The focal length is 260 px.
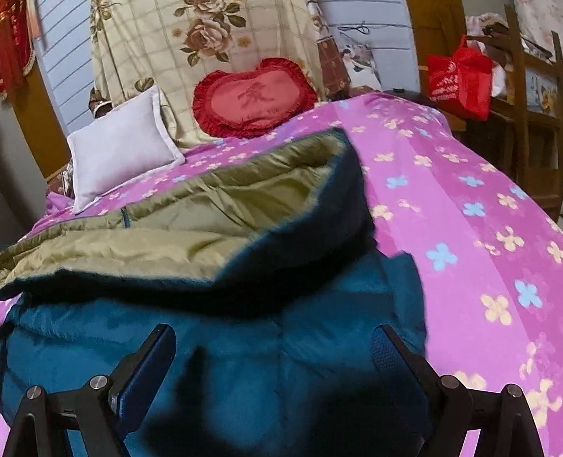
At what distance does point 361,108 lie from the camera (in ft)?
2.404

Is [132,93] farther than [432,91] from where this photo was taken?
No

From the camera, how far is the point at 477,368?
14.3 centimetres

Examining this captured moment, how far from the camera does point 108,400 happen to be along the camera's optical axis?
0.172ft

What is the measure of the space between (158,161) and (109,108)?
0.388 metres

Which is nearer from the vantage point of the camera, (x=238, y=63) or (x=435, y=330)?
(x=435, y=330)

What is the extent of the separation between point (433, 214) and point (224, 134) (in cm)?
79.2

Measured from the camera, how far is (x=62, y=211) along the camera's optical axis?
2.449ft

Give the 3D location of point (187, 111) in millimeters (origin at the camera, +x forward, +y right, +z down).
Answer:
(911, -363, -473)

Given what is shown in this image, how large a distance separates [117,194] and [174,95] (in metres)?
0.471

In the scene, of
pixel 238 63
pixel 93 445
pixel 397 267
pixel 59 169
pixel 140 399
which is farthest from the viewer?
pixel 59 169

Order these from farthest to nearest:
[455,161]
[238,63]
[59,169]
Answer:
[59,169]
[238,63]
[455,161]

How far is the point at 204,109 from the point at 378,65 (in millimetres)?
765

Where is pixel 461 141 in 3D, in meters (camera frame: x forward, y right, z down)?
(0.787, 0.689, -0.354)

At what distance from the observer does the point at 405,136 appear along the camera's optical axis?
0.480m

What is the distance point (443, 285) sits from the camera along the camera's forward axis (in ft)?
0.717

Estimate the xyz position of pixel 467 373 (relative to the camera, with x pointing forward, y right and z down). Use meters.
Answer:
(0.144, 0.152, 0.109)

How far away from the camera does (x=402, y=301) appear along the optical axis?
16.1 centimetres

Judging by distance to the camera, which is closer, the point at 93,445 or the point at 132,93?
the point at 93,445

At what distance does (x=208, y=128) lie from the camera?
0.918 m

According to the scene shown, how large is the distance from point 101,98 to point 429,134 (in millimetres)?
1127

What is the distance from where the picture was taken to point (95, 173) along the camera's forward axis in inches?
27.74

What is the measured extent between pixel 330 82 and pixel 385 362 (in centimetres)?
94.9
